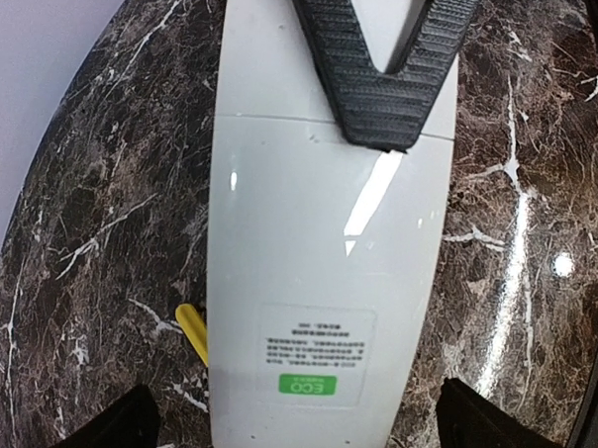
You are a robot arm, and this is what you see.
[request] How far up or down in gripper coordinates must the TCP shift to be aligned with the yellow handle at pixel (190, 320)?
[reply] 8.9cm down
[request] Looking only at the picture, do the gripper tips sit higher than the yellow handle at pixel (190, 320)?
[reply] no
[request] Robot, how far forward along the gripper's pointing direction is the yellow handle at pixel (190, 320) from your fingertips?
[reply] approx. 14.3cm
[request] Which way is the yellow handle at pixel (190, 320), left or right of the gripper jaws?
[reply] left
